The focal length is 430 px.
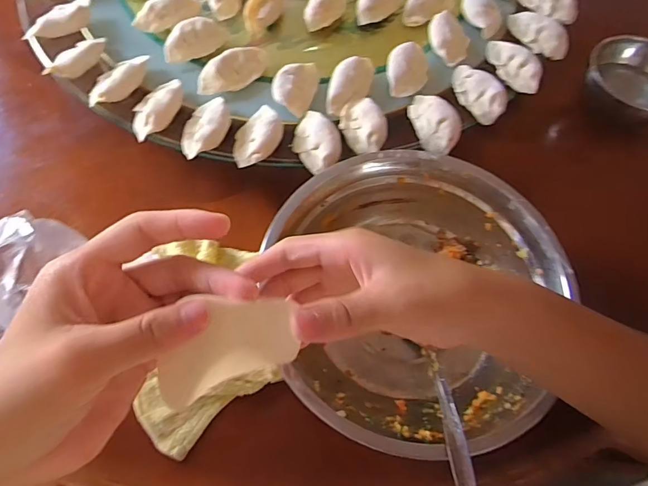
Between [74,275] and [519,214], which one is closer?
[74,275]

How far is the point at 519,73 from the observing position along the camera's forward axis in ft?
1.514

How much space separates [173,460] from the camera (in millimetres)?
338

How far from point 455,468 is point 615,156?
45.1cm

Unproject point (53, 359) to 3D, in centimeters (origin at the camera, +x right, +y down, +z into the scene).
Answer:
(-9.4, 4.1, 14.9)

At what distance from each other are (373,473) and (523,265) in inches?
8.46

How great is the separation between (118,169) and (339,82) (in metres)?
0.248

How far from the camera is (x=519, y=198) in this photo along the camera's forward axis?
37.1cm

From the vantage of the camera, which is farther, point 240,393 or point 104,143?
point 104,143

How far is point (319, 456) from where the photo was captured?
338 millimetres

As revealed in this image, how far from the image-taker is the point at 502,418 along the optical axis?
308 millimetres

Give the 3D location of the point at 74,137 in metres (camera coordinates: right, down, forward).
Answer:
(-0.270, -0.114, 0.465)

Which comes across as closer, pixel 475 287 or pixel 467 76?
pixel 475 287

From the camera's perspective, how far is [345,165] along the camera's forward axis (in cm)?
37.9

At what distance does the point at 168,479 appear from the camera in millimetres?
338

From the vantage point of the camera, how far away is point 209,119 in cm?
40.1

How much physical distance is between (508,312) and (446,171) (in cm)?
20.2

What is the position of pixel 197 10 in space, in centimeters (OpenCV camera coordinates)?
(-14.3, -26.3, 48.5)

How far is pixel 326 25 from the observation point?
48.1cm

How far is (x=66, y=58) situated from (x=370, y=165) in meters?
0.329

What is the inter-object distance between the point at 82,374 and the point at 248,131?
30.4 centimetres

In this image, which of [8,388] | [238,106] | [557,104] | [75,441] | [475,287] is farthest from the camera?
[557,104]

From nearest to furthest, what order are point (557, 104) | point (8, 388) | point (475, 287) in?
point (8, 388)
point (475, 287)
point (557, 104)
